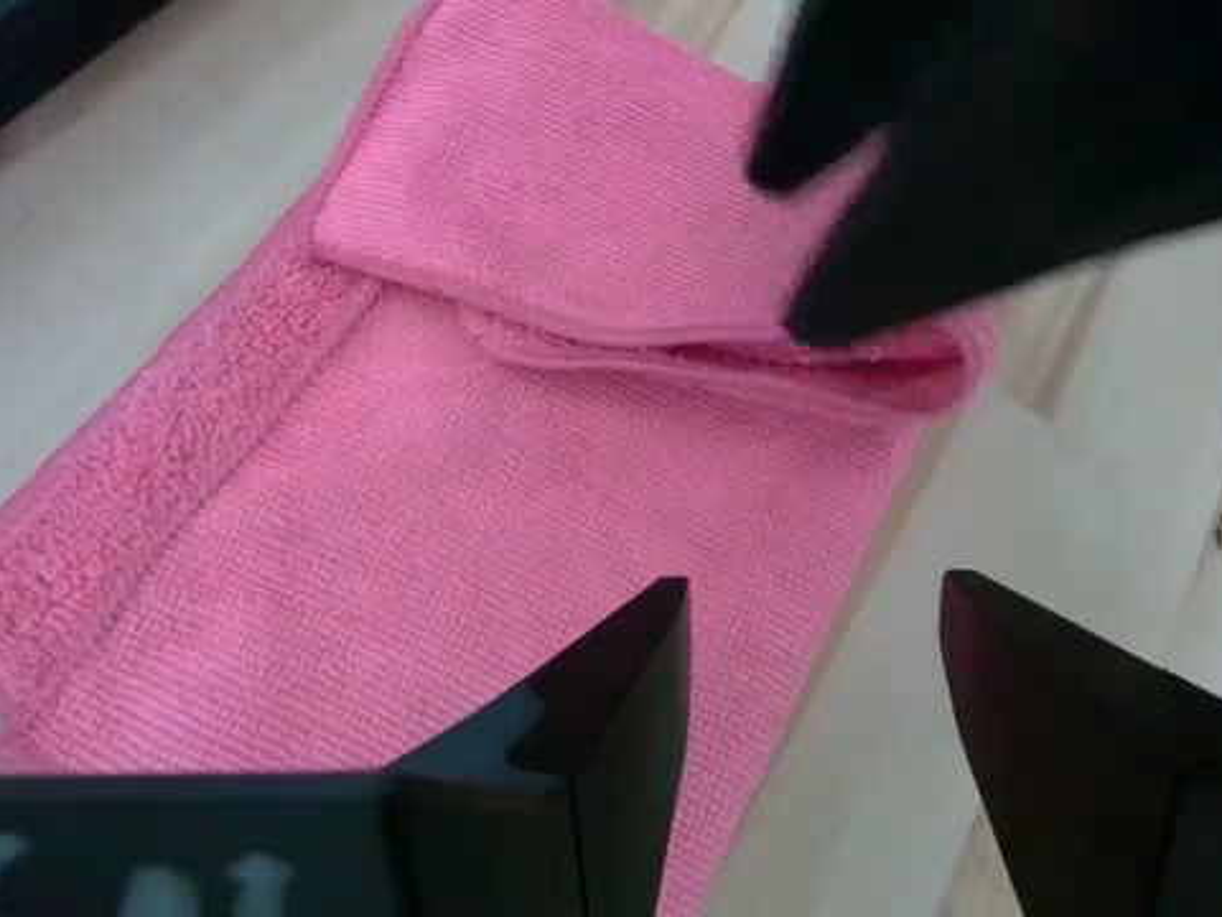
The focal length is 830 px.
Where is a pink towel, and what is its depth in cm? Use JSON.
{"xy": [482, 419], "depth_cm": 18.7}
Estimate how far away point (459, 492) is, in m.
0.181
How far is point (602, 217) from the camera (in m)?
0.210
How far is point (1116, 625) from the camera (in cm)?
19.8
